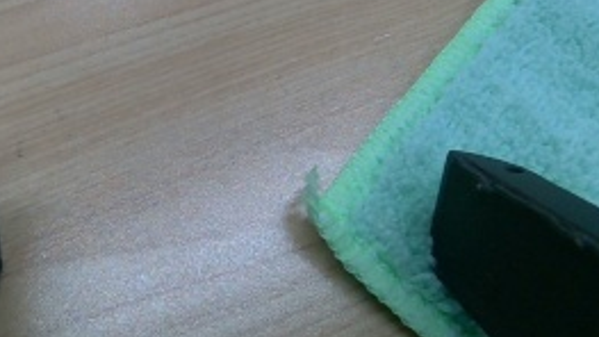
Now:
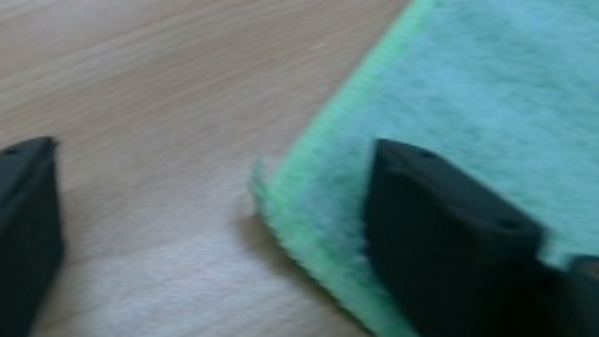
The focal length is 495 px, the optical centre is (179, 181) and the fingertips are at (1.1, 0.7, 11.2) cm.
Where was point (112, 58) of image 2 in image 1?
[164, 38]
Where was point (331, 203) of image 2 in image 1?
[395, 215]
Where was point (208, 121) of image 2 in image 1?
[263, 111]
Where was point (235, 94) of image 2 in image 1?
[294, 83]
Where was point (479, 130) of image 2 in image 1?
[559, 142]
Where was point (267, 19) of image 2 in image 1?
[330, 5]
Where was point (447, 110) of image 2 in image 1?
[524, 119]
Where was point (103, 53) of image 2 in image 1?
[154, 33]
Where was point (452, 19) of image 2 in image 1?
[531, 18]
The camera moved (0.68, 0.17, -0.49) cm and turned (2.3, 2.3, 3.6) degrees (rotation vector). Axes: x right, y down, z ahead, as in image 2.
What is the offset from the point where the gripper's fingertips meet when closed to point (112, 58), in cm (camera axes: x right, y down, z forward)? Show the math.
In image 1: (164, 38)
Lens distortion: small
Without the rotation = (164, 38) rotated by (-2.3, -2.3, -3.6) degrees = (136, 61)
Shift in x = 136 − 112 = 24 px
Pixels from centre = 136 − 179 = -43 px
Depth = (focal length × move right − pixels from centre × move ahead) / shift = (495 × 0.68 − (-43) × (-0.49)) / 24 = (336.6 − 21.07) / 24 = 315.53 / 24 = 13.1 cm
Right of the camera = (x − centre x) × depth / focal length = (112 − 179) × 13.1 / 495 = -1.8 cm
Down from the camera = (y − centre y) × depth / focal length = (58 − 181) × 13.1 / 495 = -3.3 cm
From the fingertips = (right, down, depth) − fingertips = (-1.8, -3.3, 13.1) − (1.1, 0.7, 11.2) = (-2.9, -4.0, 1.9) cm
Would the fingertips close on that exact spot? no
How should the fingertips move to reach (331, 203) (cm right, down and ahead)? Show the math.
In image 1: (395, 215)
Lens distortion: small
Without the rotation = (395, 215) rotated by (-2.3, -2.3, -3.6) degrees = (375, 221)
Shift in x = 375 − 331 = 44 px
Pixels from centre = 375 − 179 = 196 px
Depth = (focal length × move right − pixels from centre × move ahead) / shift = (495 × 0.68 − 196 × (-0.49)) / 44 = (336.6 − (-96.04)) / 44 = 432.64 / 44 = 9.8 cm
Right of the camera = (x − centre x) × depth / focal length = (331 − 179) × 9.8 / 495 = 3.0 cm
Down from the camera = (y − centre y) × depth / focal length = (203 − 181) × 9.8 / 495 = 0.4 cm
From the fingertips = (right, down, depth) − fingertips = (3.0, 0.4, 9.8) − (1.1, 0.7, 11.2) = (1.9, -0.3, -1.4) cm
Would the fingertips close on that exact spot? yes
